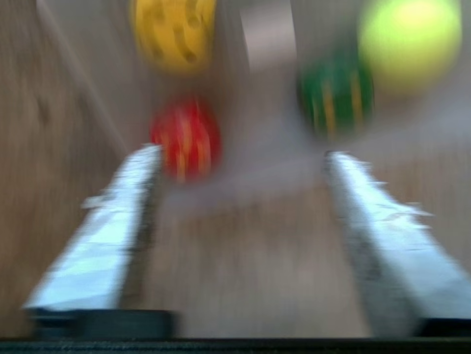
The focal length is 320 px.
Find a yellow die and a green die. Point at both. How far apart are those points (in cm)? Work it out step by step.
Yellow die: pixel (173, 32), depth ≈ 21.2 cm
Green die: pixel (335, 98), depth ≈ 24.0 cm
Gap across the image ≈ 12.4 cm
Depth gap = 24.0 - 21.2 = 2.8 cm
Total distance = √(gap across the image² + depth gap²) = √(12.4² + 2.8²) = 12.7 cm
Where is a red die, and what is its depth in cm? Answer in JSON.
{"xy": [187, 137], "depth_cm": 25.1}
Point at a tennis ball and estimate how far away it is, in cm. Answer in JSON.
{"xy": [409, 42], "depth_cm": 21.2}
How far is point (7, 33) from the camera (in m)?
0.254
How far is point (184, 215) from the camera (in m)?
0.358
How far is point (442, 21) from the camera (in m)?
0.208
